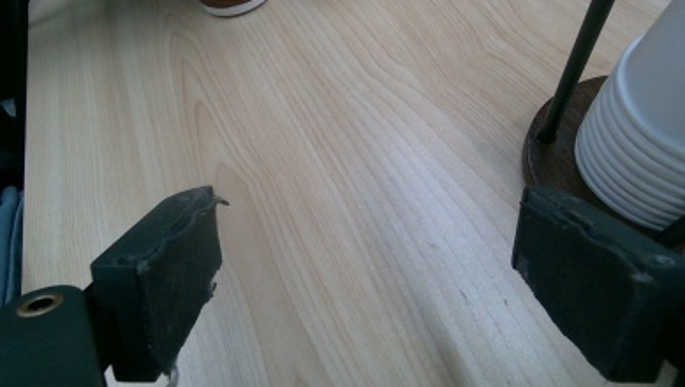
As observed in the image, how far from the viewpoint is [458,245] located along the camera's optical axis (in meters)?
0.181

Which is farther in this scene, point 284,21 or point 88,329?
point 284,21

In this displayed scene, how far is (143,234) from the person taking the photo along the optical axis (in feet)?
0.239

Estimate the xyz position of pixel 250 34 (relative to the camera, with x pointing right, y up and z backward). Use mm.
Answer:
(-69, 120, -283)

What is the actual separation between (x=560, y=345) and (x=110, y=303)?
0.161 meters

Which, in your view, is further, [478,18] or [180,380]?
[478,18]

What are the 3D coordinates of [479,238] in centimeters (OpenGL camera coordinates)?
(6.4, -2.1, -18.0)

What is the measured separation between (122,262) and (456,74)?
0.708 feet

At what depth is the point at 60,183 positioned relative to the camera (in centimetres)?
24.1

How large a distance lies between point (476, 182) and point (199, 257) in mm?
150

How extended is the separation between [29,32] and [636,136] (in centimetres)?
45.6

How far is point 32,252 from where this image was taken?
21.8 centimetres

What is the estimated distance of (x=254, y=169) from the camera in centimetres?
22.1

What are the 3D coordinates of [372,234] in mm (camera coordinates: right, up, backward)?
(15, -20, -190)

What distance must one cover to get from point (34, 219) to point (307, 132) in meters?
0.177

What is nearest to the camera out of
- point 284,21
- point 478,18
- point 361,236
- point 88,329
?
point 88,329

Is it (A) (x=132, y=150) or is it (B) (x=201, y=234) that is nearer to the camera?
(B) (x=201, y=234)

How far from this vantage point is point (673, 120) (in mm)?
124

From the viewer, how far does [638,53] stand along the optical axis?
0.453ft

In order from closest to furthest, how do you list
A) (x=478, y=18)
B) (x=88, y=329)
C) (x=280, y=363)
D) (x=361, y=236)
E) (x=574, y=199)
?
1. (x=88, y=329)
2. (x=574, y=199)
3. (x=280, y=363)
4. (x=361, y=236)
5. (x=478, y=18)

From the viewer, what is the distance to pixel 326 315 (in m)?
0.174

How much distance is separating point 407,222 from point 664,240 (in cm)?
10.0

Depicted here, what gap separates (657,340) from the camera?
63 millimetres
